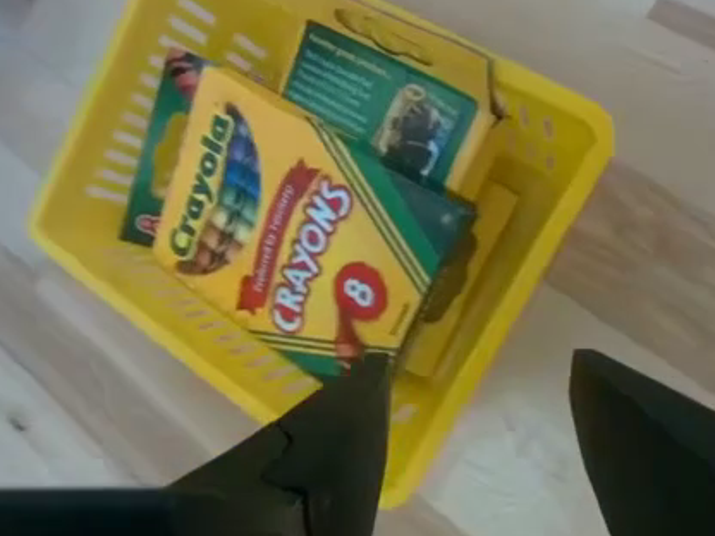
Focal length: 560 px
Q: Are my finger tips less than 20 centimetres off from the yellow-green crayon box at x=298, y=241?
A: yes
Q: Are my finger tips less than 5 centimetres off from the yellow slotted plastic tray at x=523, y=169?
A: no
